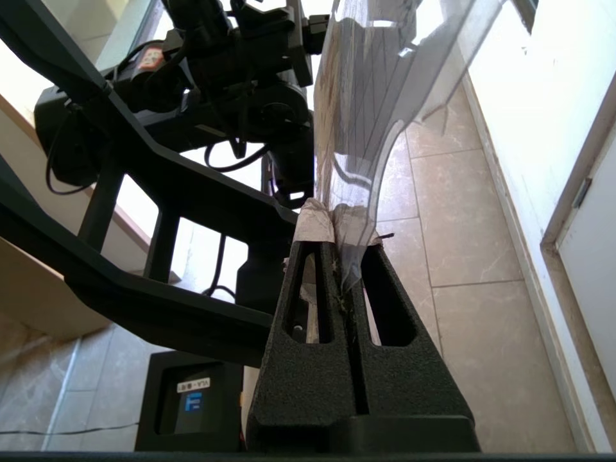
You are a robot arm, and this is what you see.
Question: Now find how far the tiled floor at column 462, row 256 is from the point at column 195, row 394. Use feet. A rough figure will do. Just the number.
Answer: 4

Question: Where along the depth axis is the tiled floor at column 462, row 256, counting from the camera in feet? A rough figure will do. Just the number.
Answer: 5

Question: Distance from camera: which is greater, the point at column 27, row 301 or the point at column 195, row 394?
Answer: point at column 27, row 301

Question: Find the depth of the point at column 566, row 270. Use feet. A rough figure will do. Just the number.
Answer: 4

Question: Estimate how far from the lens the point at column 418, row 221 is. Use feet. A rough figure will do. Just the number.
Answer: 5

